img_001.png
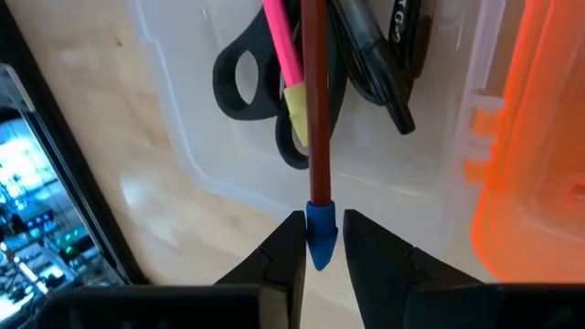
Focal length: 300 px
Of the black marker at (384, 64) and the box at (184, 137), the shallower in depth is the black marker.
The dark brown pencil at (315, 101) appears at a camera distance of 86mm.
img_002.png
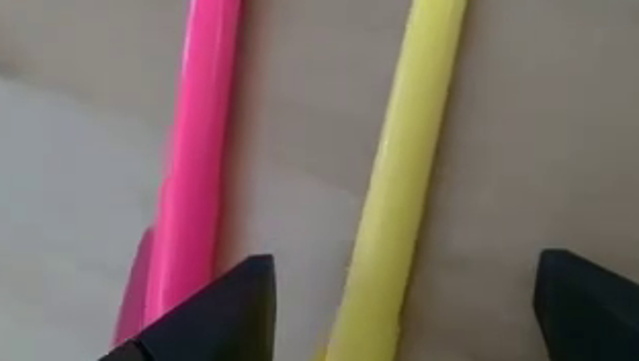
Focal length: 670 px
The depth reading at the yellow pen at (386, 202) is 109mm.
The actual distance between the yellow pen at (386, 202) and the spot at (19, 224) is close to 78mm.
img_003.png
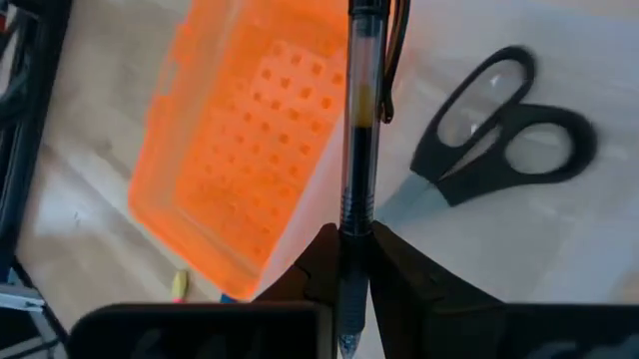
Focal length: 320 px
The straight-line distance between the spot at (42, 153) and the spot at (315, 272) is 531mm.
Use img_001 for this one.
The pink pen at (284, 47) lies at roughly 100mm from the camera.
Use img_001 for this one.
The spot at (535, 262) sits 114mm from the camera.
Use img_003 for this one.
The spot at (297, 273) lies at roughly 70mm from the camera.
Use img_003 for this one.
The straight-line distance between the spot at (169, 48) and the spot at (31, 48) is 242mm.
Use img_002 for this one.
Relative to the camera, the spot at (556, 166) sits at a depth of 104mm.
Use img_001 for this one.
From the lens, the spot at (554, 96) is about 86mm away.
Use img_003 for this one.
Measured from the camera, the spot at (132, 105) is 328mm away.
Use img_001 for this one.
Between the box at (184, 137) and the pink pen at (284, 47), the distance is 136mm.
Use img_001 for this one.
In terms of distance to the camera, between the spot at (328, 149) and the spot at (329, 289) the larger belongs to the spot at (329, 289).
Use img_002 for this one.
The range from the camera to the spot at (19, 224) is 138mm.
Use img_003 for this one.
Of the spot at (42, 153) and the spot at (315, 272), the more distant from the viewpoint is the spot at (42, 153).
